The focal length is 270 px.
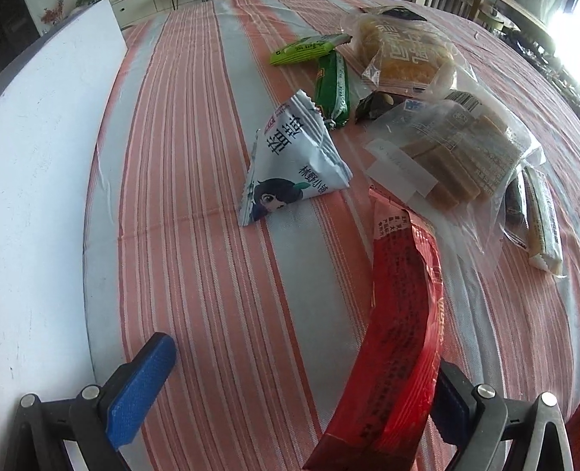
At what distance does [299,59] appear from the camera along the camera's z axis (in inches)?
7.14

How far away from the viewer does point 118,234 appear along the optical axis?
129 mm

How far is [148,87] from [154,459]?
0.28 meters

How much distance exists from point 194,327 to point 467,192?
0.16 meters

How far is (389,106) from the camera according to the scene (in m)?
0.15

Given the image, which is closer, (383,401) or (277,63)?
(383,401)

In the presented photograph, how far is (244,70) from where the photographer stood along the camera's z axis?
195 millimetres

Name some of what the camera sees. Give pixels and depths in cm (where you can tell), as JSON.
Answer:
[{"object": "small dark packet", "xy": [373, 107], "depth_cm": 15.6}, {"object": "white box", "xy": [24, 187]}, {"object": "desk", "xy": [205, 264], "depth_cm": 12.2}, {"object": "yellow cake", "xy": [403, 53], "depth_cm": 15.0}, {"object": "white triangular pouch", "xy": [296, 161], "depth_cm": 10.8}, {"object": "red snack packet", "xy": [386, 350], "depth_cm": 7.1}]

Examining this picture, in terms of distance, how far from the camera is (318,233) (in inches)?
5.07

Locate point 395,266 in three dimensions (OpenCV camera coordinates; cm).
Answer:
(3.8, 1.1, 8.9)

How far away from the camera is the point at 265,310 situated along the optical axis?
113 mm

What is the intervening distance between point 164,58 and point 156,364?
29.5cm

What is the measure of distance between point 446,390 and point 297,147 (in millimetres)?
107

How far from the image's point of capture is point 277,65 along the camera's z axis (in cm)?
19.8

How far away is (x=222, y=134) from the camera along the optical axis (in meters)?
0.16

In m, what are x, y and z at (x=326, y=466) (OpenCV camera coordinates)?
(0.011, 0.067, 0.056)

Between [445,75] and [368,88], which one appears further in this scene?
[368,88]

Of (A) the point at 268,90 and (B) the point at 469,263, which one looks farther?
(A) the point at 268,90
